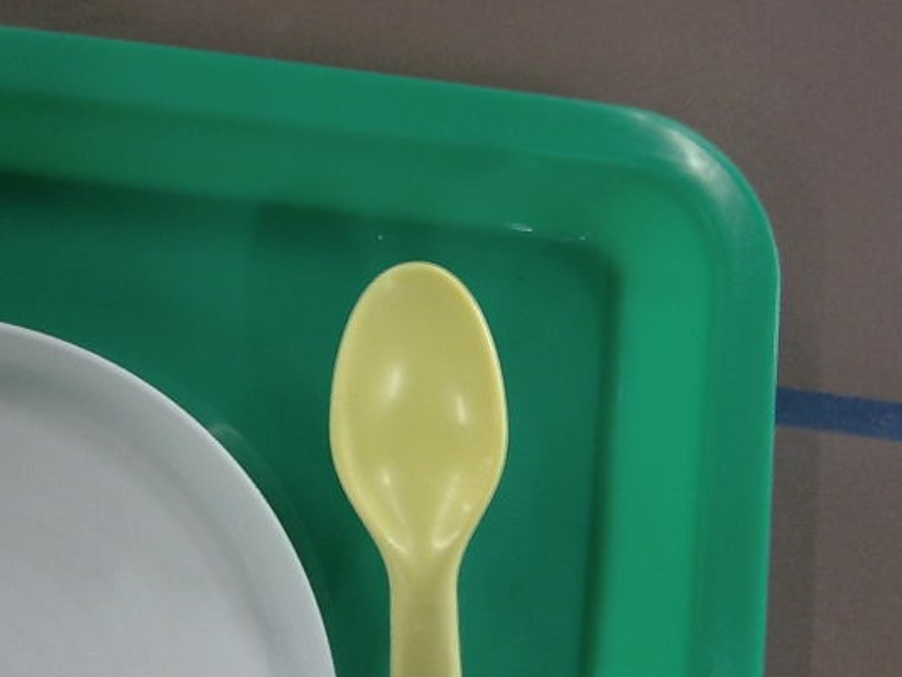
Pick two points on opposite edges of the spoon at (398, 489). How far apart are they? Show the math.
True span ≈ 3.1 cm
Endpoints: (343, 489), (497, 489)
Span in the image = 497 − 343 = 154 px
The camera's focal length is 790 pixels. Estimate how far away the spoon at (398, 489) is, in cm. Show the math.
Distance = focal length × true span ÷ span in the image = 790 × 3.1 ÷ 154 = 15.9 cm
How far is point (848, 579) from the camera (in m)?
0.196
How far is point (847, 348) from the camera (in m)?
0.203
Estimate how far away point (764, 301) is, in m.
0.168
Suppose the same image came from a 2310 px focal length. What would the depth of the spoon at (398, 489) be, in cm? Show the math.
Distance = focal length × true span ÷ span in the image = 2310 × 3.1 ÷ 154 = 46.5 cm
